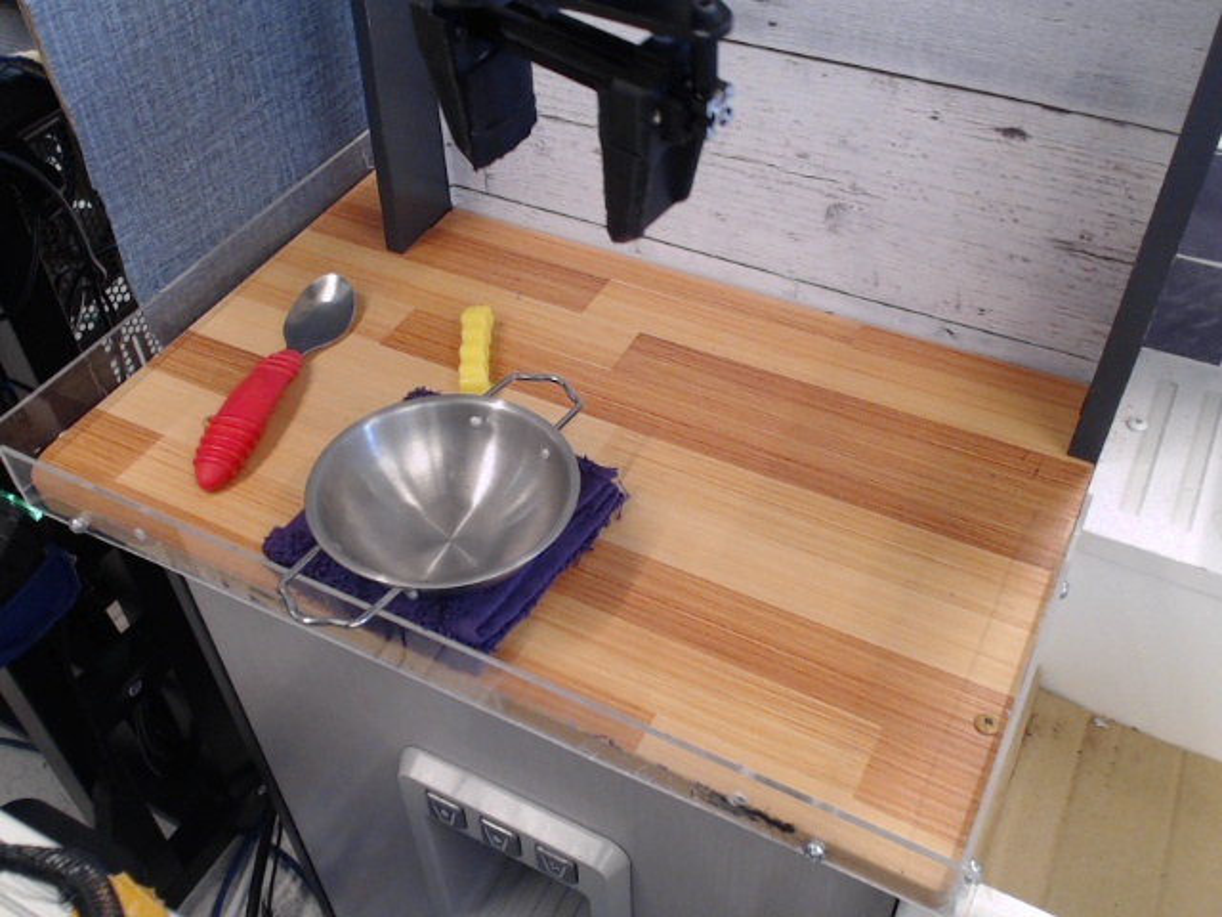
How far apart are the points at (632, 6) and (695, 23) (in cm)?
1.6
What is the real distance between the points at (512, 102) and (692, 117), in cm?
7.8
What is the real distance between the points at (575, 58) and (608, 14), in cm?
2.5
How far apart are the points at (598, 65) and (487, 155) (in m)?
0.062
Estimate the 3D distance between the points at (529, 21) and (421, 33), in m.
0.032
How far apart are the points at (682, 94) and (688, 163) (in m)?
0.037
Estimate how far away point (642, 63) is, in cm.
26.7
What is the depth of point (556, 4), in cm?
26.5
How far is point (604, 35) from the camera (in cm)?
28.3
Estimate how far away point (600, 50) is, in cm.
27.9
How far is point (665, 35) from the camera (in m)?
0.254
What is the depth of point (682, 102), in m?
0.267
